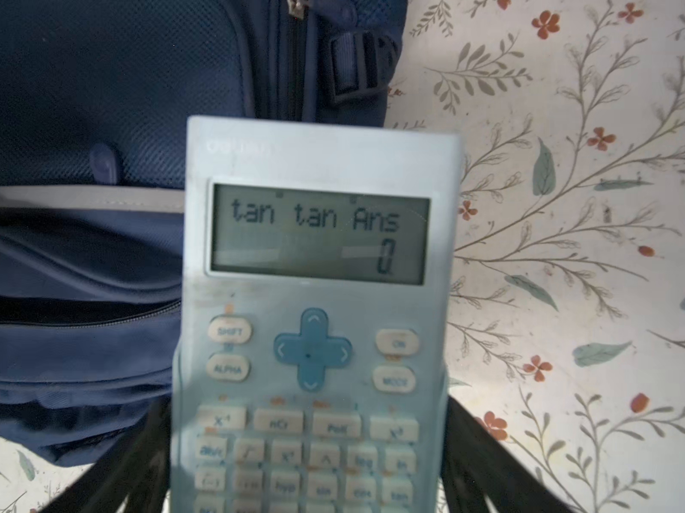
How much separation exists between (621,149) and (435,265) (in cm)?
19.7

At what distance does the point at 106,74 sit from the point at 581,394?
0.998 feet

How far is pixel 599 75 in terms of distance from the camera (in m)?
0.201

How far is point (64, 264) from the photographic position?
9.7 cm

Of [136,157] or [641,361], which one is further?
[641,361]

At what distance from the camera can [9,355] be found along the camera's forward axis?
132mm

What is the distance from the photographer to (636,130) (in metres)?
0.199

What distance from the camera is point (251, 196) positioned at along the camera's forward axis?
0.075m

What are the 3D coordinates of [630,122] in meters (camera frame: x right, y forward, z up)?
(0.175, 0.199, 0.078)

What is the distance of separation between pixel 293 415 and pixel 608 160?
0.772 ft

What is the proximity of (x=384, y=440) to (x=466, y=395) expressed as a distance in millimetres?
144

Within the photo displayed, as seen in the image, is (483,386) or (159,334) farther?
(483,386)

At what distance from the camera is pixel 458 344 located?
20.5cm

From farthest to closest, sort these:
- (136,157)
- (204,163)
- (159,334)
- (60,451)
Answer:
(60,451)
(159,334)
(136,157)
(204,163)

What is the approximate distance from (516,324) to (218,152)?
20.4cm

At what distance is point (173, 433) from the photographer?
78 mm

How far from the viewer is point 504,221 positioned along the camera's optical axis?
8.05 inches

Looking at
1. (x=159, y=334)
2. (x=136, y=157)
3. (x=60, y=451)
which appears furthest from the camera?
(x=60, y=451)

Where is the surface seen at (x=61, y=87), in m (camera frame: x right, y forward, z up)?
(-0.126, 0.113, 0.071)

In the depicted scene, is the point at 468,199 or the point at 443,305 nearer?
the point at 443,305

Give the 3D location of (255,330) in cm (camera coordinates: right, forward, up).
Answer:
(-2.4, 7.7, -1.9)

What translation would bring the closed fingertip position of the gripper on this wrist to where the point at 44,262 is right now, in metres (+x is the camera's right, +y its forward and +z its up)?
(-0.099, 0.001, 0.046)

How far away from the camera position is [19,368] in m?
0.134

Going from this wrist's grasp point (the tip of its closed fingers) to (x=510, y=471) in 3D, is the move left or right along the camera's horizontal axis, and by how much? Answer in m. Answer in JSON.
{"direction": "right", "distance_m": 0.051}

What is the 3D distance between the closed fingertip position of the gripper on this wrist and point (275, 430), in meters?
0.017

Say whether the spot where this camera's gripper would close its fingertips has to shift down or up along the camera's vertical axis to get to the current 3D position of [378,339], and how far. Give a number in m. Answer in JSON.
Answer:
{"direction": "up", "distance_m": 0.027}
